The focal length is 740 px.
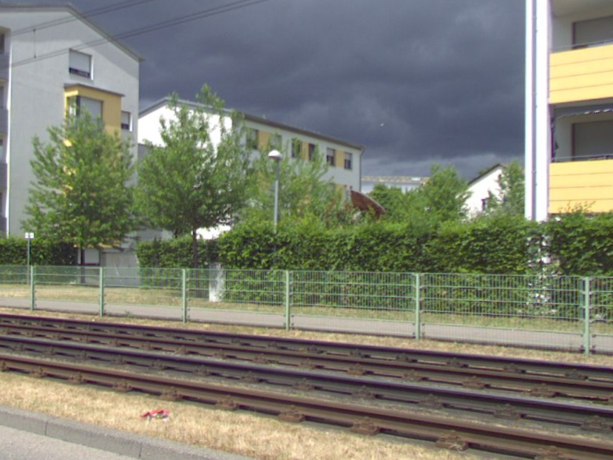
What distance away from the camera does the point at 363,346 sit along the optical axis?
11.8 m

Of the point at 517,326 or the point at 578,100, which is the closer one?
the point at 517,326

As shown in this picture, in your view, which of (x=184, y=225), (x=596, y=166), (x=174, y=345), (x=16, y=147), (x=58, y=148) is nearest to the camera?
(x=174, y=345)

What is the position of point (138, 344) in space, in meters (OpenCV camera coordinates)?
(-2.80, 1.86, 12.05)

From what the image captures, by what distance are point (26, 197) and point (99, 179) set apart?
7.13 metres

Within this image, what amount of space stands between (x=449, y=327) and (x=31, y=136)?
2882 cm

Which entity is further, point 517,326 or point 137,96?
point 137,96

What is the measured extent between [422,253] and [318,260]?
2.81 metres

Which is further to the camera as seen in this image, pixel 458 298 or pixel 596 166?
pixel 596 166

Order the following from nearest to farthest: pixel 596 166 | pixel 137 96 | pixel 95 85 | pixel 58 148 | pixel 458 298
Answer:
pixel 458 298 < pixel 596 166 < pixel 58 148 < pixel 95 85 < pixel 137 96

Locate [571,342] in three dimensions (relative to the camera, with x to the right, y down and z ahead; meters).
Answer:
(3.99, 1.71, 12.53)

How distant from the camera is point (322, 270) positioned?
19846 mm

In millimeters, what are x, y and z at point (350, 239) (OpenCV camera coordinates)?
(1039, 243, 19391)

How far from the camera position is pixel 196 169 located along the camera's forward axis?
21.8 metres

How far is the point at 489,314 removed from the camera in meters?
17.8

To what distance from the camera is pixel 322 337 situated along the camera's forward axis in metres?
13.4

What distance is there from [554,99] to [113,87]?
2905 cm

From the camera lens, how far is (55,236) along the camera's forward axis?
3232 centimetres

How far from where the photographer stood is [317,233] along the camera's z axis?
19.9 meters

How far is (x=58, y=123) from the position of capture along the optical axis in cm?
3891

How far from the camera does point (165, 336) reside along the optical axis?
45.9ft

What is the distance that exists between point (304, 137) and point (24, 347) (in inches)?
1860

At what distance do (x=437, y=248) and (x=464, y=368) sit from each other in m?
7.71
